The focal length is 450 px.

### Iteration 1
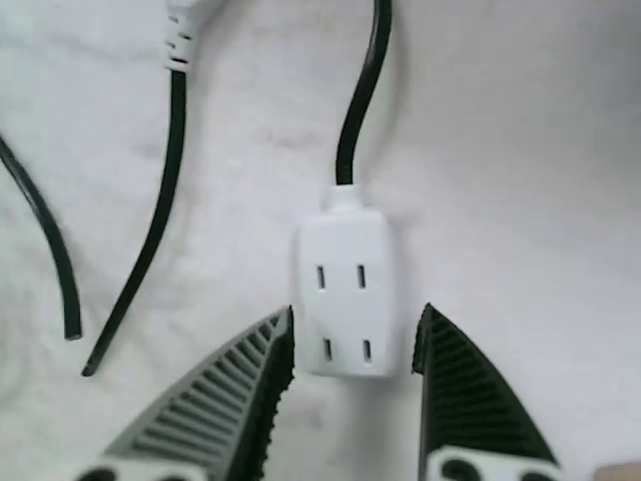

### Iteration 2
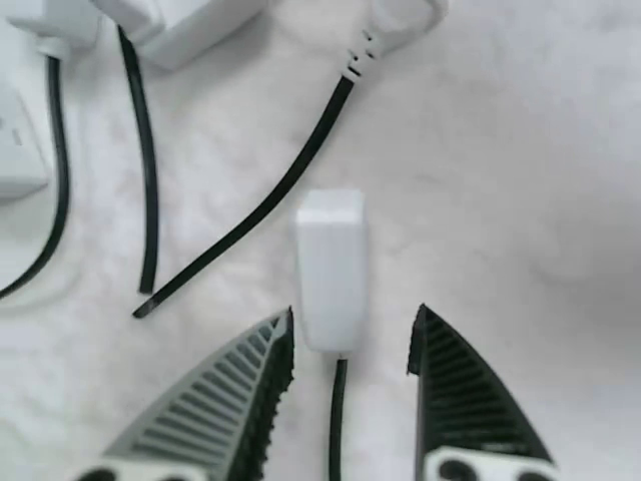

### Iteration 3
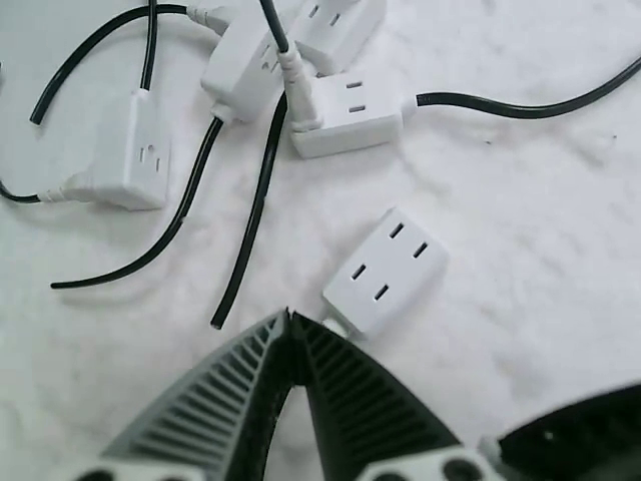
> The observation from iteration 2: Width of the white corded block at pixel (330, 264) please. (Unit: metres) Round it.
approx. 0.02 m
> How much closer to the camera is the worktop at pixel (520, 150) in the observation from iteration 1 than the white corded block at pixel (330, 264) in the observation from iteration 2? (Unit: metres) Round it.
0.02 m
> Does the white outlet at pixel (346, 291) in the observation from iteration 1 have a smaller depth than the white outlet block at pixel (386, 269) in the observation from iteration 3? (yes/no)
yes
